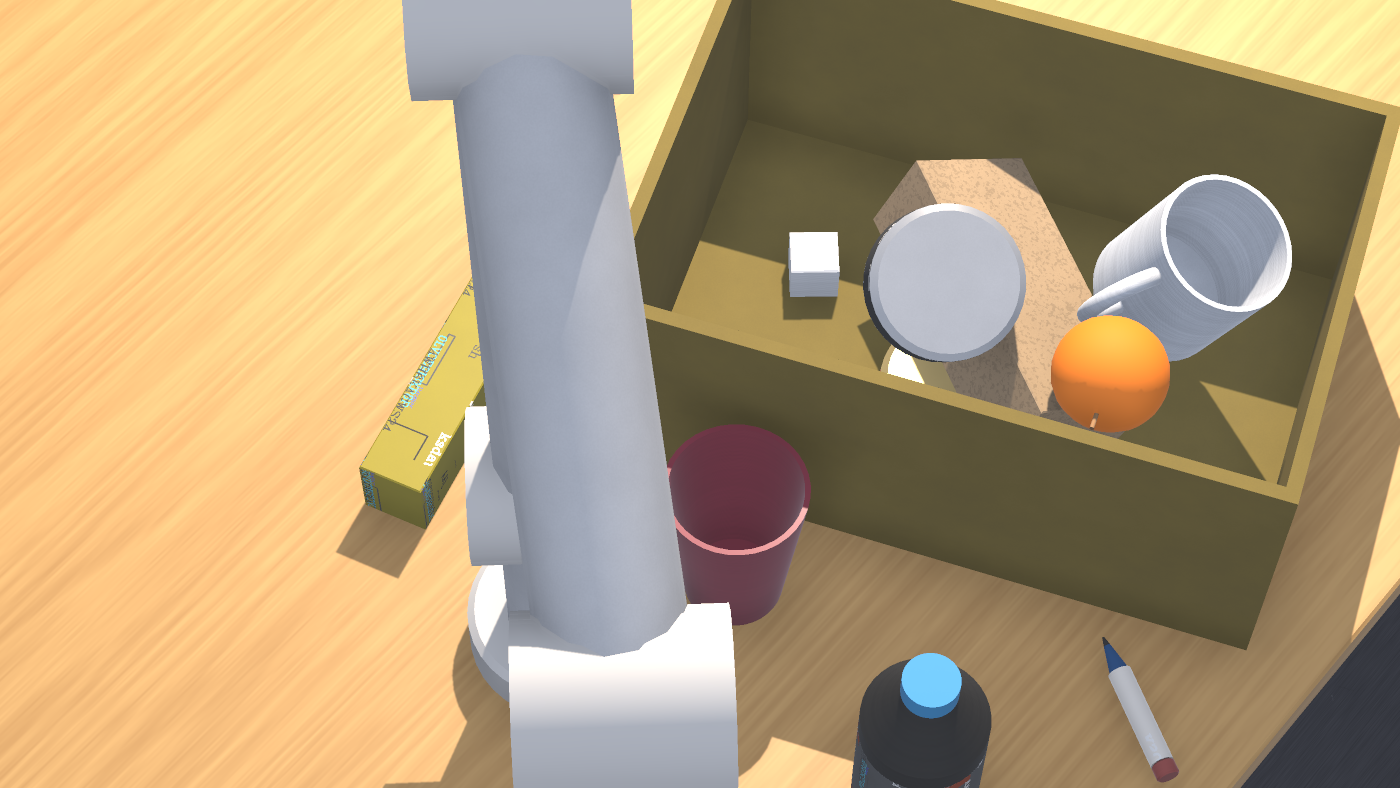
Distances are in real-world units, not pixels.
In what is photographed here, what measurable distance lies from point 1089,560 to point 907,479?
0.110 meters

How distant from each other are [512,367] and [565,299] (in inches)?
1.39

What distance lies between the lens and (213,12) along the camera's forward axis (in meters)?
1.964

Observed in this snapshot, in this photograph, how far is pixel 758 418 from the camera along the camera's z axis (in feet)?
5.588

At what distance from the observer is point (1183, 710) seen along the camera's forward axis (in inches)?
67.96

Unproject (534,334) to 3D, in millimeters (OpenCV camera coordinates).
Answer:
(-64, -23, 1215)

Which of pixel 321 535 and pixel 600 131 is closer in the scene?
pixel 600 131

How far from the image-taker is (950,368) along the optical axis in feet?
5.771

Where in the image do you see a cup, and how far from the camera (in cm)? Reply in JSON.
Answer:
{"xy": [737, 511], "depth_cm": 175.2}

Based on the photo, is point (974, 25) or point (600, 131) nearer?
point (600, 131)

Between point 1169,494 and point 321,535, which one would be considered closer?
point 1169,494

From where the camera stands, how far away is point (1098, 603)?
1.754m

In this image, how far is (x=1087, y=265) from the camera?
1.869 m

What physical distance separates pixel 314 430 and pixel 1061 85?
0.471 meters

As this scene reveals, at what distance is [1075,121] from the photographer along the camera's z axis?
1816mm

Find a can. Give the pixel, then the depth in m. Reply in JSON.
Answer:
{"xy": [944, 283], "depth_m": 1.685}

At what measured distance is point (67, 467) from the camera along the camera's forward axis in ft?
5.904

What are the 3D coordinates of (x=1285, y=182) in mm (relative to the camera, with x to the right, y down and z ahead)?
(335, -121, 1800)

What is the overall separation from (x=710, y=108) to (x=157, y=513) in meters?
0.389
